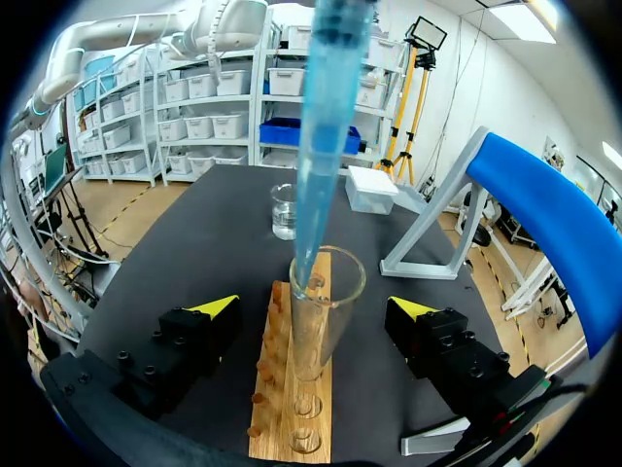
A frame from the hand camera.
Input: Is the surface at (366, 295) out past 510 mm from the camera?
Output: no
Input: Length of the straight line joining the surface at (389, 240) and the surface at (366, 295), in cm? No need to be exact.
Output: 15 cm
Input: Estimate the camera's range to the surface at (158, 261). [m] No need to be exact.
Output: 0.28 m
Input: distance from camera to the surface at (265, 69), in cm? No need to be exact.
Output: 130 cm
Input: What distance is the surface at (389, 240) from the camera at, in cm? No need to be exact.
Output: 40 cm
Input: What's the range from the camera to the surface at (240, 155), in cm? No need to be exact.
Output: 192 cm
